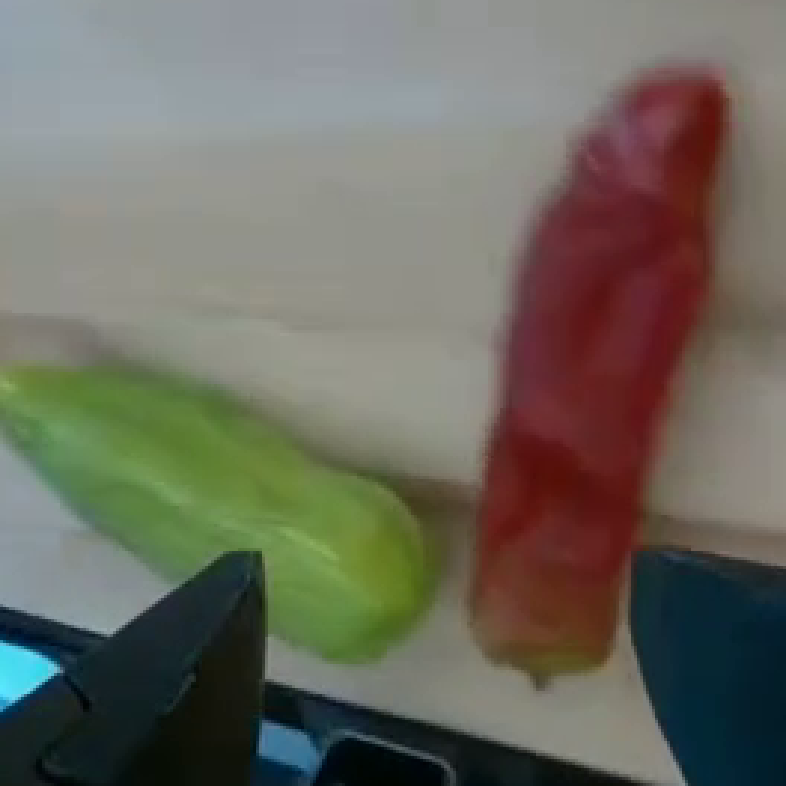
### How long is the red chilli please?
12.2 cm

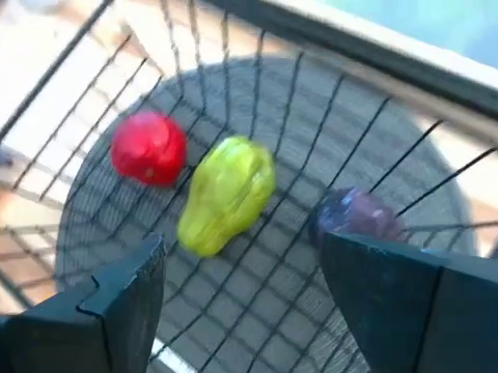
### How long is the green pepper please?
10.3 cm

